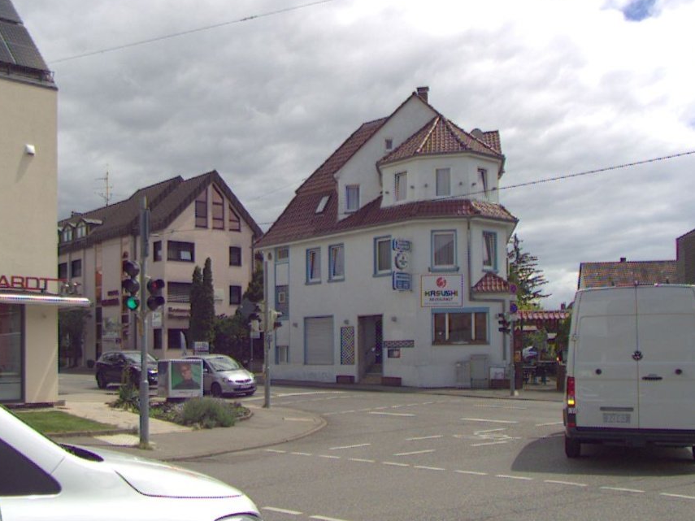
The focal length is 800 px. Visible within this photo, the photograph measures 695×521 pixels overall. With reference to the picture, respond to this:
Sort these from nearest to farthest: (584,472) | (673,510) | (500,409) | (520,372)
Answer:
(673,510) < (584,472) < (500,409) < (520,372)

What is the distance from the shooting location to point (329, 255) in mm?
41196

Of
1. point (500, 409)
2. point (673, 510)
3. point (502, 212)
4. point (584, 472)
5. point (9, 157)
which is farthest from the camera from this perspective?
point (502, 212)

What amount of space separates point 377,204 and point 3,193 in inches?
924

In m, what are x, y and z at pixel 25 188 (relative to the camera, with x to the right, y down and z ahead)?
(-7.45, -1.65, 17.93)

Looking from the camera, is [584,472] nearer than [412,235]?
Yes

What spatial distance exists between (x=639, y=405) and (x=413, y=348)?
993 inches

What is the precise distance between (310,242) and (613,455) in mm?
30618

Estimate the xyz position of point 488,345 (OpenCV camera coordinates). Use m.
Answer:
(6.09, 3.66, 36.36)

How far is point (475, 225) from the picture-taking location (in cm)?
3743

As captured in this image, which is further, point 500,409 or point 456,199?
point 456,199

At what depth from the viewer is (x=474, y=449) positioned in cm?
1305

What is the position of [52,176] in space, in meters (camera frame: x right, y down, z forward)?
(-6.98, -1.93, 18.41)

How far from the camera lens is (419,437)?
48.6ft

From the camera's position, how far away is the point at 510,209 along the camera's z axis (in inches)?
1519

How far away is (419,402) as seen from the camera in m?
22.5

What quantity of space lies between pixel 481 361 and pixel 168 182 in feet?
109

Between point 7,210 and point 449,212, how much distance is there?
2270 cm

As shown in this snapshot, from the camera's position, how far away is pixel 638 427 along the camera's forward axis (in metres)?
11.6

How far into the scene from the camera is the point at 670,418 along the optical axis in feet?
37.6

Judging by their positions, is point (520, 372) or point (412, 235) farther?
point (520, 372)

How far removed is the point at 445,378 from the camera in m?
36.4

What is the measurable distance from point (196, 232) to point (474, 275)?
26776 mm
